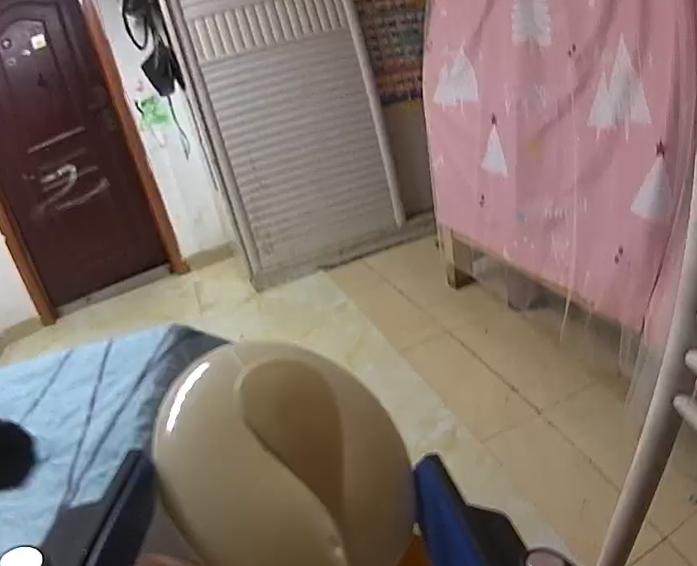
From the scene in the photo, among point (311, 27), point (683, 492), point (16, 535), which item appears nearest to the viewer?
point (16, 535)

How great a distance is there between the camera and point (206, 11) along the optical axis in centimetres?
179.4

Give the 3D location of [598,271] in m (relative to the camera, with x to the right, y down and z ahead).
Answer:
(0.619, -0.043, 1.155)

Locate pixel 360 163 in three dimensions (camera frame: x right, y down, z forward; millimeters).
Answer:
(59, -538, 2248)

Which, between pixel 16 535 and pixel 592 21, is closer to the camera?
pixel 16 535

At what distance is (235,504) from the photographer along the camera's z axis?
9.7cm

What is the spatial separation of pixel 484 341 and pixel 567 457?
54.9 centimetres

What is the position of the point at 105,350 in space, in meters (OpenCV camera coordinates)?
(-0.201, 0.054, 0.387)

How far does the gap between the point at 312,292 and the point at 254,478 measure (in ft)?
6.725

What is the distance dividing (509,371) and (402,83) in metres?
1.436

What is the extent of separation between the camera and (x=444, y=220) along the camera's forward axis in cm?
178.5

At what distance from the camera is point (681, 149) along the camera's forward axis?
86.9cm

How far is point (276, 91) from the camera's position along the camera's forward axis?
2.010 m

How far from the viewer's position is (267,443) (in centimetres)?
10.6

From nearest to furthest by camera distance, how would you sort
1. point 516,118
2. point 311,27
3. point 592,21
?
point 592,21 → point 516,118 → point 311,27

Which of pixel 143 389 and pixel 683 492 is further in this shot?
pixel 683 492

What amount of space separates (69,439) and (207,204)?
2520 millimetres

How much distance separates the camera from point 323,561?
0.298ft

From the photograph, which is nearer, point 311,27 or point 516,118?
point 516,118

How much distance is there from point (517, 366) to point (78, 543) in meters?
1.494

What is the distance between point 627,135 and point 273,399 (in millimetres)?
1176

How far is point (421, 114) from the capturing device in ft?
7.581

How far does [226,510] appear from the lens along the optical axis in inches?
3.80
